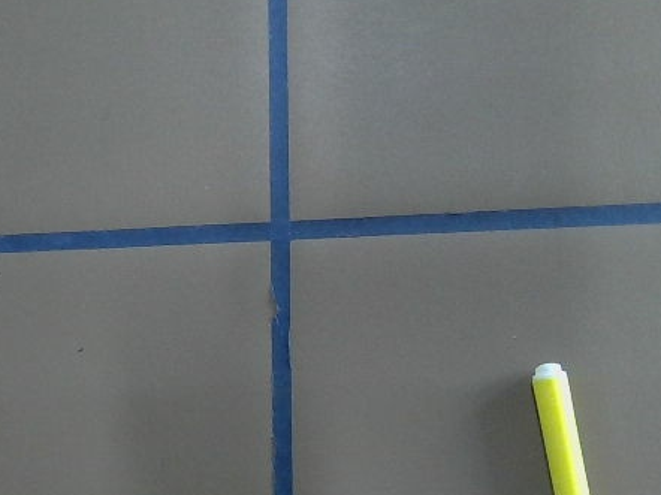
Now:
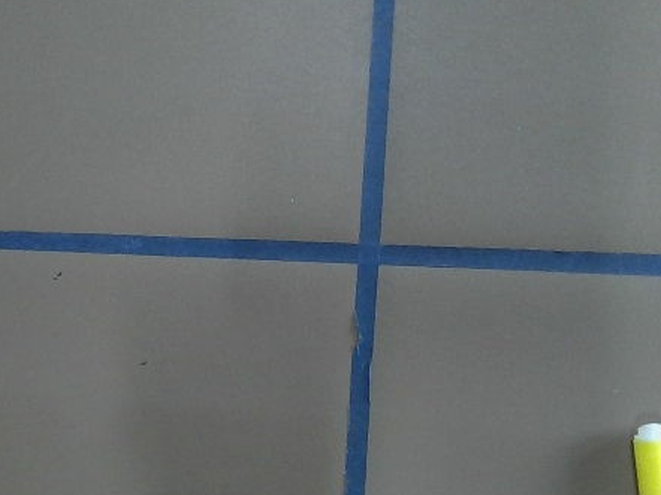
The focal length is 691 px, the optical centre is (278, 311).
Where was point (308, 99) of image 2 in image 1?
[215, 94]
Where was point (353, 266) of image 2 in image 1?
[267, 244]
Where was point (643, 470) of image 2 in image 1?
[543, 407]
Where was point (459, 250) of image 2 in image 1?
[362, 220]
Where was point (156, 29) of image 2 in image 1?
[73, 42]
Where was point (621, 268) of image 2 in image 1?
[509, 224]
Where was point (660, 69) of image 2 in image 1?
[530, 41]
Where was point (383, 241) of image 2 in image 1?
[292, 218]
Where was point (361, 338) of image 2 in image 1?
[278, 309]
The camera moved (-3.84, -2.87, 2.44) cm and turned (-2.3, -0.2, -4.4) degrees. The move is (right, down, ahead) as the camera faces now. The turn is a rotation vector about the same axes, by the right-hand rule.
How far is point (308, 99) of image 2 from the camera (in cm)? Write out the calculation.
Same point in image 1: (215, 94)
Lens distortion: small
Without the rotation = (215, 94) rotated by (2.3, 0.2, 4.4) degrees = (235, 59)
Parallax in x = 235 - 308 = -73 px
Pixels from centre = 235 - 278 = -43 px
Depth = (focal length × move right - pixels from centre × move ahead) / parallax = (691 × (-3.84) - (-43) × 2.44) / (-73) = (-2653.44 - (-104.92)) / (-73) = -2548.52 / (-73) = 34.9 cm
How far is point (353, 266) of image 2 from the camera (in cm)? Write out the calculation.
Same point in image 1: (267, 244)
Lens distortion: small
Without the rotation = (267, 244) rotated by (2.3, 0.2, 4.4) degrees = (276, 215)
Parallax in x = 276 - 353 = -77 px
Pixels from centre = 276 - 278 = -2 px
Depth = (focal length × move right - pixels from centre × move ahead) / parallax = (691 × (-3.84) - (-2) × 2.44) / (-77) = (-2653.44 - (-4.88)) / (-77) = -2648.56 / (-77) = 34.4 cm
